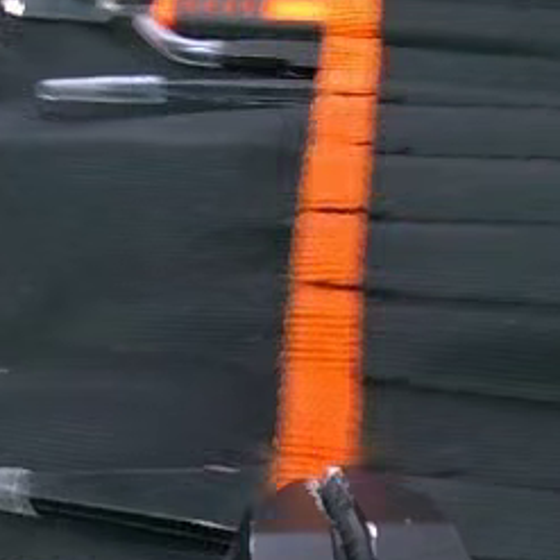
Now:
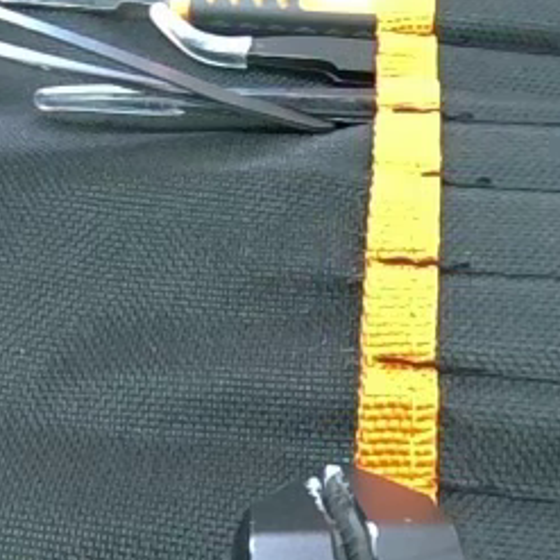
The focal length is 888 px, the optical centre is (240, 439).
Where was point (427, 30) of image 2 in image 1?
[369, 33]
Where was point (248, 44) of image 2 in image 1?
[218, 46]
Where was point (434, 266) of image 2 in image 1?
[361, 213]
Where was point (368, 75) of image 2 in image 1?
[316, 69]
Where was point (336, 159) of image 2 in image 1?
[284, 134]
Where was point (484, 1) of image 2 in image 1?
[419, 10]
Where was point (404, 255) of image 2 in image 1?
[336, 205]
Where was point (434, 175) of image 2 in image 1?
[364, 145]
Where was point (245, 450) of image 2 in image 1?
[201, 355]
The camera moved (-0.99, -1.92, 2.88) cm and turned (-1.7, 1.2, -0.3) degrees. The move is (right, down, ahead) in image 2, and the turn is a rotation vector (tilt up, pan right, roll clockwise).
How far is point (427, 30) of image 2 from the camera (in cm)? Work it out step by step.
In image 1: (369, 33)
Lens distortion: small
With the camera's turn undone = (369, 33) rotated by (1.7, -1.2, 0.3) degrees = (354, 3)
Disparity in x = 354 - 427 = -73 px
Pixels from centre = 354 - 240 = 114 px
Depth = (focal length * move right - pixels from centre * move ahead) / disparity = (888 * (-0.99) - 114 * 2.88) / (-73) = (-879.12 - 328.32) / (-73) = -1207.44 / (-73) = 16.5 cm
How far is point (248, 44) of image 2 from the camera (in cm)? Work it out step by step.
In image 1: (218, 46)
Lens distortion: small
With the camera's turn undone = (218, 46) rotated by (1.7, -1.2, 0.3) degrees = (201, 14)
Disparity in x = 201 - 248 = -47 px
Pixels from centre = 201 - 240 = -39 px
Depth = (focal length * move right - pixels from centre * move ahead) / disparity = (888 * (-0.99) - (-39) * 2.88) / (-47) = (-879.12 - (-112.32)) / (-47) = -766.8 / (-47) = 16.3 cm
